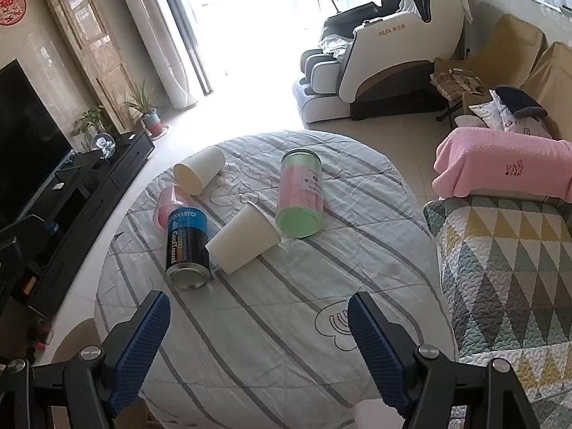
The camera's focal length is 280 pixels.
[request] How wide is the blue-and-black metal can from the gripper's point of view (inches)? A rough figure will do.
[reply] I'd estimate 2 inches.
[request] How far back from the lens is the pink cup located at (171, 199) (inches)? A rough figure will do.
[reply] It's about 18 inches away.
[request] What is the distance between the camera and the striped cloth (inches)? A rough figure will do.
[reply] Roughly 12 inches.
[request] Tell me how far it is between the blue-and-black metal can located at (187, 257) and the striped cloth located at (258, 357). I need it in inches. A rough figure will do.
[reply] Roughly 6 inches in a straight line.
